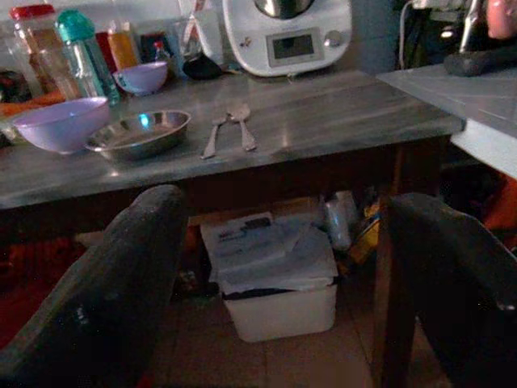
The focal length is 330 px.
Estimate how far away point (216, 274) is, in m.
0.888
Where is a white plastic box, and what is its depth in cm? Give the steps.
Position in the image: (295, 313)
Opposite edges: (233, 322), (334, 307)
Span in the image = √((334 - 233)² + (322 - 307)²) = 102 px
Actual span ≈ 29.2 cm
Depth = focal length · actual span / span in the image = 330 · 29.2 / 102 = 94.5 cm
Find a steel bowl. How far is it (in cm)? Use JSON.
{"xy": [142, 128], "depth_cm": 53.3}
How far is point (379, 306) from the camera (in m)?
0.665
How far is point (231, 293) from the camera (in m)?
0.856
